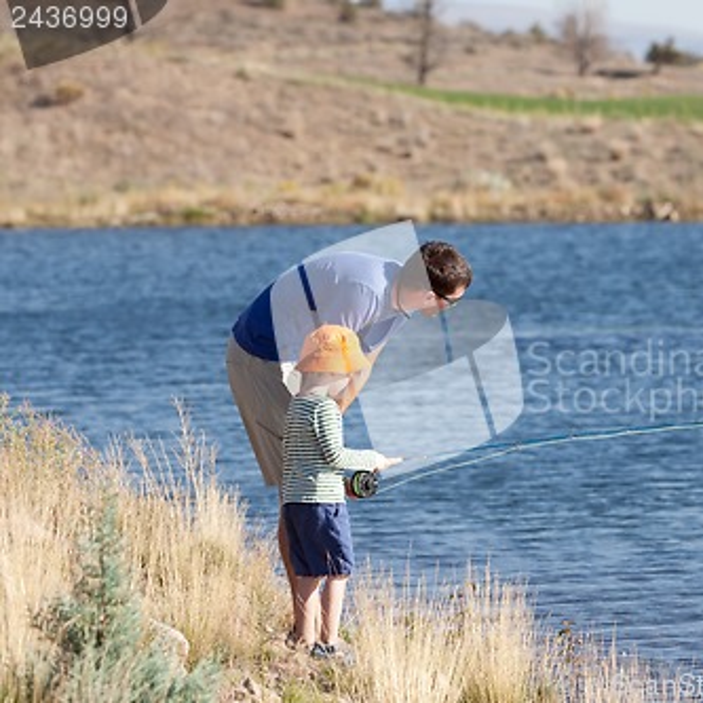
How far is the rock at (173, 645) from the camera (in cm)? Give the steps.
Edges: (150, 621), (188, 656)
Actual size ≈ 18.7 cm
Size in the image = √((188 - 150)² + (656 - 621)²) = 52 px
Focal length ≈ 3860 px
Depth = focal length × actual size / size in the image = 3860 × 18.7 / 52 = 1388.1 cm
